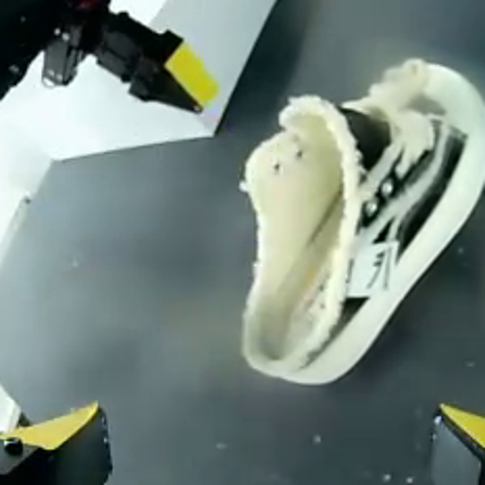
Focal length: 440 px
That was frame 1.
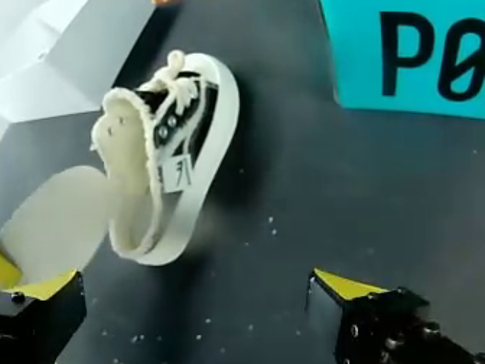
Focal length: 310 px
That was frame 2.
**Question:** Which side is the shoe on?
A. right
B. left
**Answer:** B

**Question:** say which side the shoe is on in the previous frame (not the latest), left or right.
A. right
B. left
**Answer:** A

